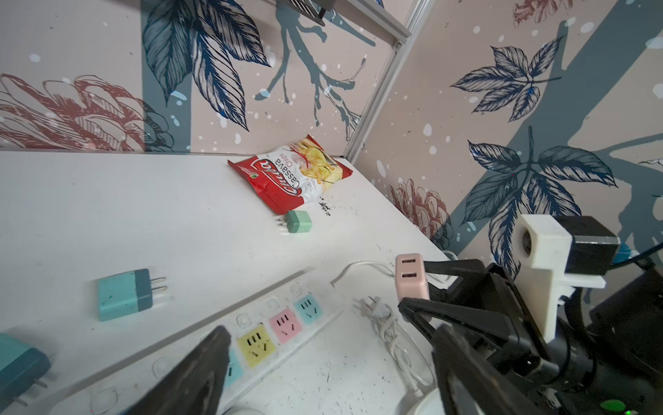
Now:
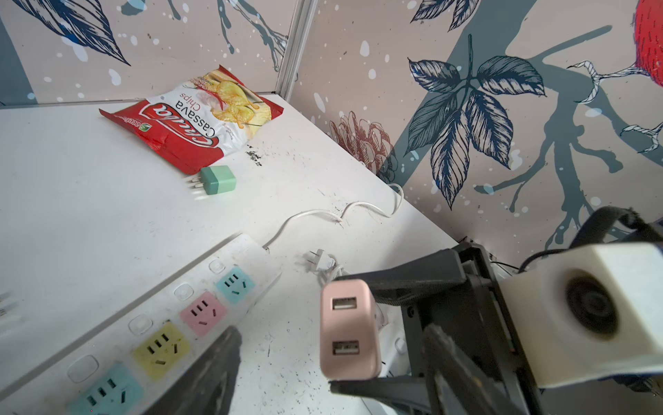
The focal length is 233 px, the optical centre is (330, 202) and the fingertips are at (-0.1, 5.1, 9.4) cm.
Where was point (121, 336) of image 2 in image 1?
[231, 325]
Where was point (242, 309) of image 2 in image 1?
[313, 330]
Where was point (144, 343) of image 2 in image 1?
[245, 335]
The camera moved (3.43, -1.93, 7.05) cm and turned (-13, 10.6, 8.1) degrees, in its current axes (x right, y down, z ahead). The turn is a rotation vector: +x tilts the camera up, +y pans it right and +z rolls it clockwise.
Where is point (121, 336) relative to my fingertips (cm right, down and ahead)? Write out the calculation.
In image 1: (231, 325)
Lens distortion: small
Without the rotation = (231, 325) rotated by (13, -10.6, -8.1) degrees = (204, 287)
Parallax in x = 204 - 121 = 83 px
Pixels from centre = 204 - 330 = -126 px
Depth = (focal length * move right - pixels from centre * move ahead) / parallax = (233 * 3.43 - (-126) * 7.05) / 83 = (799.19 - (-888.3)) / 83 = 1687.49 / 83 = 20.3 cm
Right of the camera: about -18.2 cm
Down from the camera: about 10.9 cm
From the fingertips = (right, down, depth) - fingertips = (-18.2, 10.9, 20.3) - (-0.1, 5.1, 9.4) = (-18.1, 5.8, 10.9) cm
Would closing now pinch that exact spot? no
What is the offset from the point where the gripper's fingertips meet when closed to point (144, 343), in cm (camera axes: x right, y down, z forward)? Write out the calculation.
In image 1: (245, 335)
Lens distortion: small
Without the rotation = (245, 335) rotated by (13, -10.6, -8.1) degrees = (220, 292)
Parallax in x = 220 - 144 = 76 px
Pixels from centre = 220 - 330 = -110 px
Depth = (focal length * move right - pixels from centre * move ahead) / parallax = (233 * 3.43 - (-110) * 7.05) / 76 = (799.19 - (-775.5)) / 76 = 1574.69 / 76 = 20.7 cm
Right of the camera: about -16.5 cm
Down from the camera: about 11.7 cm
From the fingertips = (right, down, depth) - fingertips = (-16.5, 11.7, 20.7) - (-0.1, 5.1, 9.4) = (-16.4, 6.6, 11.3) cm
Would closing now pinch that exact spot? no
